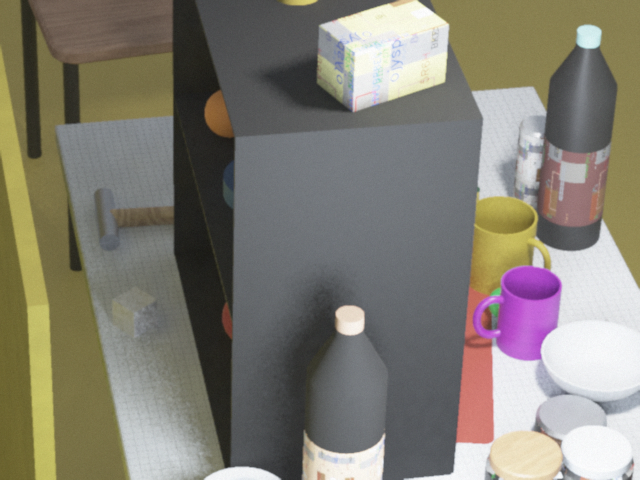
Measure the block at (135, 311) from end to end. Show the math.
Physical span: about 6.5 cm
Opposite edges: (113, 324), (156, 300)
Apparent span = sqrt((156 - 113)^2 + (324 - 300)^2) = 49 px
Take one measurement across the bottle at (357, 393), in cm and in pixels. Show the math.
Physical span: about 8.6 cm
Opposite edges: (306, 392), (386, 395)
Apparent span = sqrt((386 - 306)^2 + (395 - 392)^2) = 80 px
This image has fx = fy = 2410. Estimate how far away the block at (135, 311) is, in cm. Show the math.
Depth = focal length * physical span / apparent span = 2410 * 6.5 / 49 = 319.7 cm
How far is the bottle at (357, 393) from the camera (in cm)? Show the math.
Depth = focal length * physical span / apparent span = 2410 * 8.6 / 80 = 259.1 cm
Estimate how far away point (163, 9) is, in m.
4.17
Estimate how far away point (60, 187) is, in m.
4.53
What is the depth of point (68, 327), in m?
4.18
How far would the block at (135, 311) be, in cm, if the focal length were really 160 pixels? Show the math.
Depth = focal length * physical span / apparent span = 160 * 6.5 / 49 = 21.2 cm
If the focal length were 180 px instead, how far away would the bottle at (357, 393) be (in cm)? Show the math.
Depth = focal length * physical span / apparent span = 180 * 8.6 / 80 = 19.4 cm
